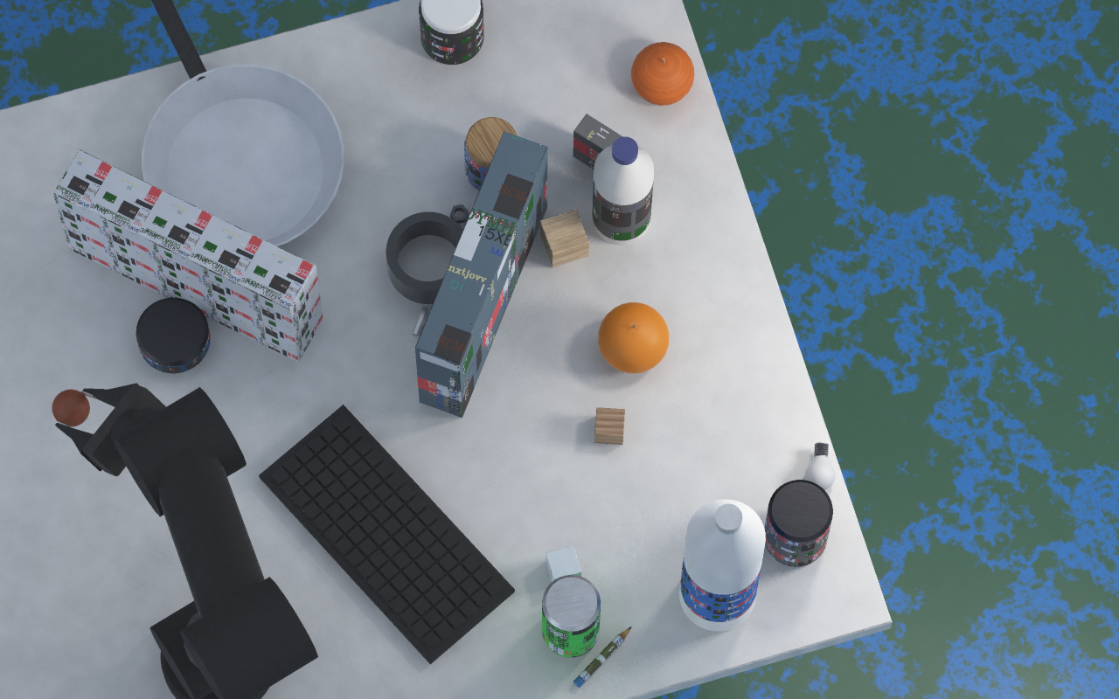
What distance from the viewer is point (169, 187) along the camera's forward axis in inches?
204.48

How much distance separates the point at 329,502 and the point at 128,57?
1.123m

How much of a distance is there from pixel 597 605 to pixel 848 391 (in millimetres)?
994

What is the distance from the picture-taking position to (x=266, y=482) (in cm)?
506.6

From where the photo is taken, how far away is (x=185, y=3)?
5988 millimetres

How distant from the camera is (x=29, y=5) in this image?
5986 mm

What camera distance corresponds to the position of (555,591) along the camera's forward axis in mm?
4912

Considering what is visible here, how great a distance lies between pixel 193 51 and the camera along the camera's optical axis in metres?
5.203

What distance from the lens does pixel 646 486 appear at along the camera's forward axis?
5.080 m

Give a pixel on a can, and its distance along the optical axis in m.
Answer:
(173,335), 5.101 m

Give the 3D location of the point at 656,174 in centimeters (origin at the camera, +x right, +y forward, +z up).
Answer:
(11.6, 520.7, 20.9)

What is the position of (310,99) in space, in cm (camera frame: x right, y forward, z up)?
(-29.6, 519.8, 29.8)

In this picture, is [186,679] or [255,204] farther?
[255,204]

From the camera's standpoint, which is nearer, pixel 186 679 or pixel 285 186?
pixel 186 679

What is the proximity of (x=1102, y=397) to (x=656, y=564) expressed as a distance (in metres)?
0.993

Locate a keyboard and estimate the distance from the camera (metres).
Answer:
(386, 534), 5.042 metres

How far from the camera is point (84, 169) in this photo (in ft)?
16.424

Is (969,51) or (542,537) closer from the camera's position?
(542,537)

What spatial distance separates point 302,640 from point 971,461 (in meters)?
1.507
